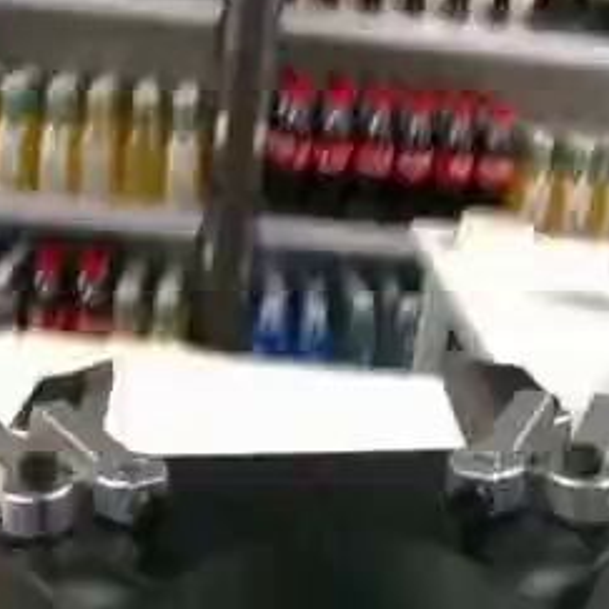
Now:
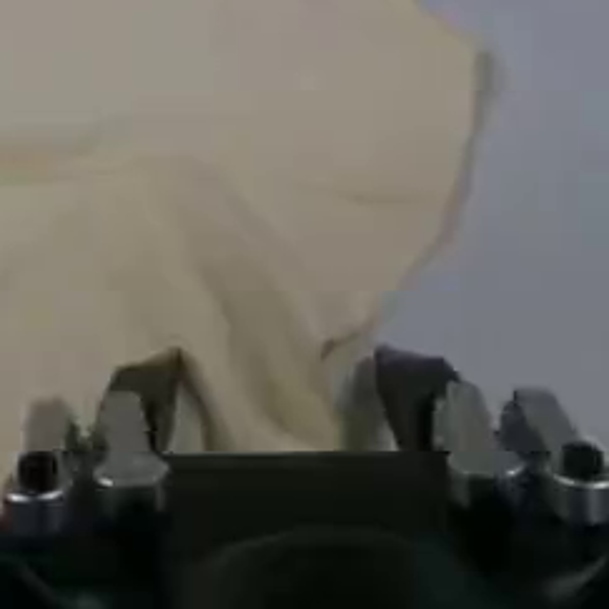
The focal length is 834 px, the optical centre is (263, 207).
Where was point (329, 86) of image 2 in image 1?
out of view
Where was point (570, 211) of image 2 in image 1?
out of view
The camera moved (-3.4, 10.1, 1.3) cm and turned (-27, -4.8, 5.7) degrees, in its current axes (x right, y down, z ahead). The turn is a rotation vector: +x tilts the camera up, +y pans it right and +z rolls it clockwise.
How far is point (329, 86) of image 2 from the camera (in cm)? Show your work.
In image 1: out of view, so can't triangulate
Depth: about 35.3 cm
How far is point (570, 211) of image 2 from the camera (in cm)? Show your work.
In image 1: out of view, so can't triangulate
Depth: about 28.9 cm
